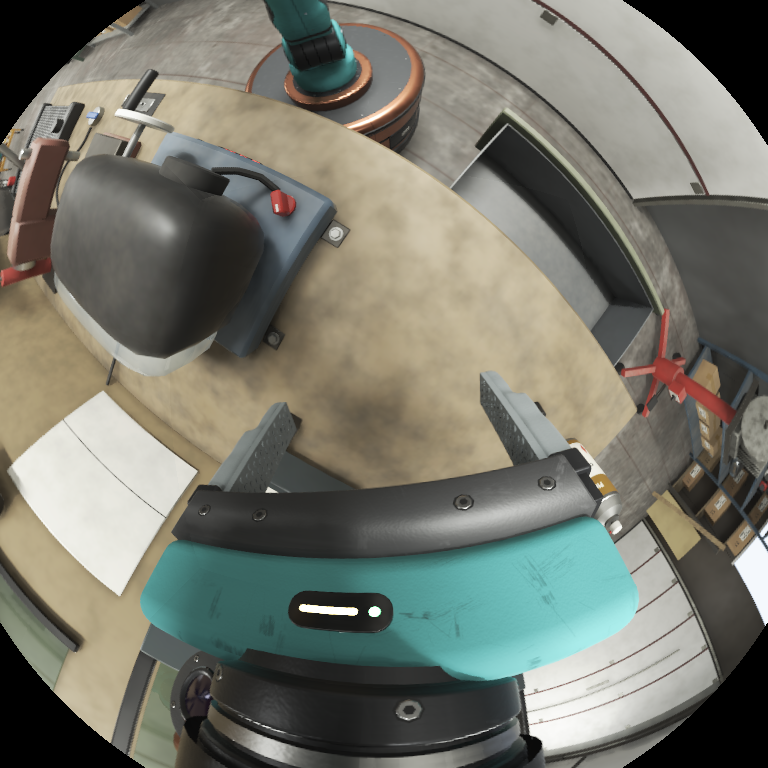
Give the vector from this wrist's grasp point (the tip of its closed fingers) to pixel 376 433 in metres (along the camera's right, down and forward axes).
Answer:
(-0.010, 0.065, 0.257)

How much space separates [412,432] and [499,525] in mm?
363

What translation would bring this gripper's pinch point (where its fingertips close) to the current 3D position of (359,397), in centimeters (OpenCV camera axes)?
(-3.4, 0.8, 23.1)

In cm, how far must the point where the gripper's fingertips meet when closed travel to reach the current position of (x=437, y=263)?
22.6

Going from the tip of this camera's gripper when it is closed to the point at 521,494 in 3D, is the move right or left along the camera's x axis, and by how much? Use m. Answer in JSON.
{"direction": "right", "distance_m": 0.032}

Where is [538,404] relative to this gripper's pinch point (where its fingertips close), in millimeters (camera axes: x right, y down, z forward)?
(238, 21, 218)

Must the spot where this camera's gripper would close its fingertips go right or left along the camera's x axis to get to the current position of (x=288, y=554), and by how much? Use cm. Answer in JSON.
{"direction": "left", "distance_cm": 2.0}

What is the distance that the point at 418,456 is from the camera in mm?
427

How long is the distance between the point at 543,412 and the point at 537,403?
0.023m

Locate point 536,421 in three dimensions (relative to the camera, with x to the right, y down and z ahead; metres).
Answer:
(0.059, 0.014, 0.093)

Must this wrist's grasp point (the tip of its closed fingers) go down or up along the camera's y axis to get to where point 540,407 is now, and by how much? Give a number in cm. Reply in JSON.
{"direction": "down", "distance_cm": 2.5}

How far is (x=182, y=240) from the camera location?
0.405 ft

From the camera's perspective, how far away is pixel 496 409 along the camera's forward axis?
0.393 ft

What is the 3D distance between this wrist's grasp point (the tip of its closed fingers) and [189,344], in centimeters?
17.5

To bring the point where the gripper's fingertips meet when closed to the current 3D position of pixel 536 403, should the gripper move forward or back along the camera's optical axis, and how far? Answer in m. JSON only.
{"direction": "forward", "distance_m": 0.221}

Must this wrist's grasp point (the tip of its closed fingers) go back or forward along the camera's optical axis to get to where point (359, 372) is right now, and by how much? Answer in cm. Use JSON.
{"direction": "forward", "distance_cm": 21.5}

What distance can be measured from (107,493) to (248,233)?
439mm

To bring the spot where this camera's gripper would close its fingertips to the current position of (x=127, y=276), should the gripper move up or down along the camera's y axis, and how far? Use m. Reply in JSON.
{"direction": "up", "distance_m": 0.086}

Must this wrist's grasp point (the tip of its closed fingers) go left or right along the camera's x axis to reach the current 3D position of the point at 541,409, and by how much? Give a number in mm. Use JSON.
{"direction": "right", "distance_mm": 236}

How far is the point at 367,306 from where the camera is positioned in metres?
0.328
